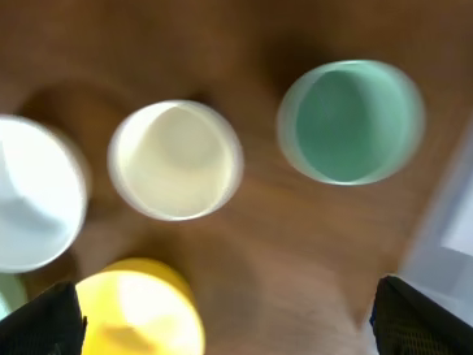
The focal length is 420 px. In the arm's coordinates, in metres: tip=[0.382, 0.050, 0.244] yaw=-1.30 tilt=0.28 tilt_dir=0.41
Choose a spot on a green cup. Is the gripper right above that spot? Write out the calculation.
Green cup: pixel (348, 121)
Going straight down, the gripper lands at: (243, 138)
Offset right in the image: about 0.081 m
Offset up in the image: about 0.016 m
Image right, in the arm's axes = (cos(yaw), sin(yaw)) = (cos(-1.30), sin(-1.30)) = (0.267, -0.964)
Image up, in the arm's axes = (-sin(yaw), cos(yaw)) = (0.964, 0.267)
Move = offset right * image right + offset up * image up = 0.081 * (0.267, -0.964) + 0.016 * (0.964, 0.267) = (0.037, -0.074) m
New position = tip + move = (0.382, 0.050) + (0.037, -0.074) = (0.419, -0.024) m
Length of the move = sqrt(0.037^2 + (-0.074)^2) = 0.083 m
Lined up (within 0.02 m)? 0.083 >= 0.02, so no
